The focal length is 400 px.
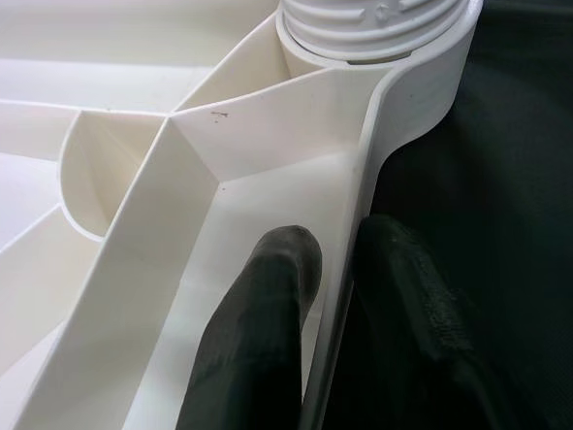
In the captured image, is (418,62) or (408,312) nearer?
(408,312)

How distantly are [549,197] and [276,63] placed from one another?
4.32 inches

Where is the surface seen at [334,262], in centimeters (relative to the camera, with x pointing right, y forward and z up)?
(1.1, 8.5, -1.0)

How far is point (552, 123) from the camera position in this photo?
0.144 metres

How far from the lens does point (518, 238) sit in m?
0.128

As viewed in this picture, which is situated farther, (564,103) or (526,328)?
(564,103)

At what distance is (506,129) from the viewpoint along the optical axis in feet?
0.486

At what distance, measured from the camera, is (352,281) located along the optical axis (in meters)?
0.097

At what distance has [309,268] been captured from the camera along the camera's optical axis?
0.081 m

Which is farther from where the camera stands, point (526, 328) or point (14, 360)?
point (14, 360)

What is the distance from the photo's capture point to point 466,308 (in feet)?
0.200

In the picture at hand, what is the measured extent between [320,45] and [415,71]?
0.029m

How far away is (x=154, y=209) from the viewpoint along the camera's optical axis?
131 mm

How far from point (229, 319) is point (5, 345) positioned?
12.7 cm

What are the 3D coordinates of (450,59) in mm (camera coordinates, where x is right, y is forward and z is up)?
(49, 115, 47)

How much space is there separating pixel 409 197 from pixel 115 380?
0.385 feet

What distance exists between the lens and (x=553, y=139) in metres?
0.141

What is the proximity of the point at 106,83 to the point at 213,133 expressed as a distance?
115mm

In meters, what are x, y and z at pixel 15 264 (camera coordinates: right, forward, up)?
(-0.094, 0.137, -0.017)

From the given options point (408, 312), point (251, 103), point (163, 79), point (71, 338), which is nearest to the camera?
point (408, 312)

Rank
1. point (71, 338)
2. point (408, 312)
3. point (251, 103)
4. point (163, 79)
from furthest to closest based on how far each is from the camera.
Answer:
1. point (163, 79)
2. point (251, 103)
3. point (71, 338)
4. point (408, 312)

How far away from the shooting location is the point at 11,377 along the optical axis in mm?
147

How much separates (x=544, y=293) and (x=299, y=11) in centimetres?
11.2
